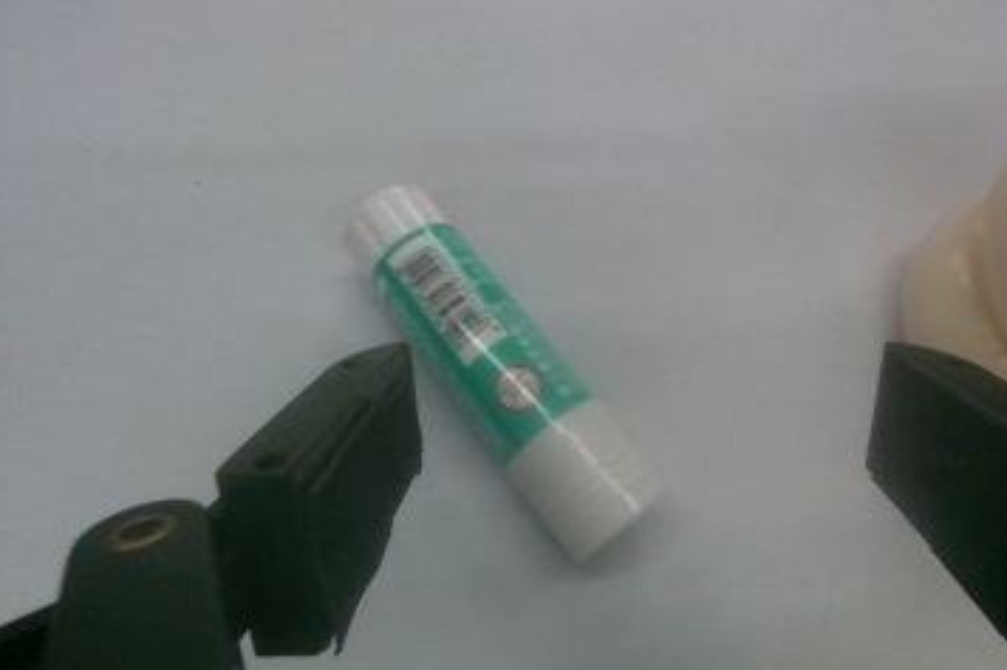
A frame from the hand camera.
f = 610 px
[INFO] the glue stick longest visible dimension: 10 cm
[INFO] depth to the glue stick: 12 cm
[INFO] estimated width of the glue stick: 2 cm
